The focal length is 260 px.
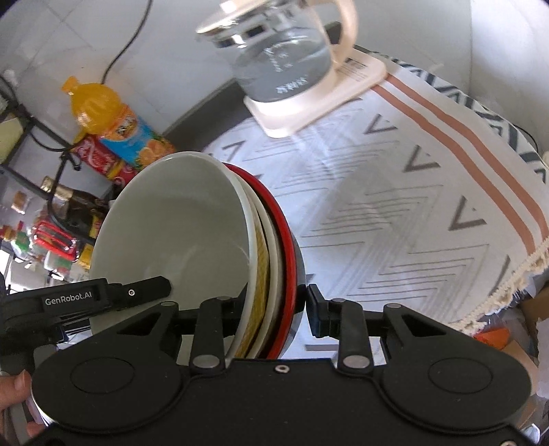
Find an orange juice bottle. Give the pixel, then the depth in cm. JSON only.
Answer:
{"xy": [112, 120], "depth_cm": 32.4}

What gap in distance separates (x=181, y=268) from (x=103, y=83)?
405 millimetres

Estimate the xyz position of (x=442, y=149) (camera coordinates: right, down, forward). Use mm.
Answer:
(192, -92, 252)

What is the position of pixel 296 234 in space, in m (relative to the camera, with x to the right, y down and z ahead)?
(0.017, 0.009, 0.293)

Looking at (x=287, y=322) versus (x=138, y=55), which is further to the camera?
(x=138, y=55)

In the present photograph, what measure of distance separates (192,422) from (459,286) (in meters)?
0.249

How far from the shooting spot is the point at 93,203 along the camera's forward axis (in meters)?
0.407

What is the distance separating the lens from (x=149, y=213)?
0.546 feet

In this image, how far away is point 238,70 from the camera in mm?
301

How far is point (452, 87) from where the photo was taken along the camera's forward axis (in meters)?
0.277

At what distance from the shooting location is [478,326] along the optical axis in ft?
0.620

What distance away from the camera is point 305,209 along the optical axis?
0.302 meters

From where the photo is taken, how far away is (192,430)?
34 millimetres

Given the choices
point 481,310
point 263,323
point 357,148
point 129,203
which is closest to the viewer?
point 263,323

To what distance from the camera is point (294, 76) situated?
292 mm

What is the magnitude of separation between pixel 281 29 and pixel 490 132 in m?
0.290

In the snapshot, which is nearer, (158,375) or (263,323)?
(158,375)

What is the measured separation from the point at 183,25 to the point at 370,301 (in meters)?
0.507
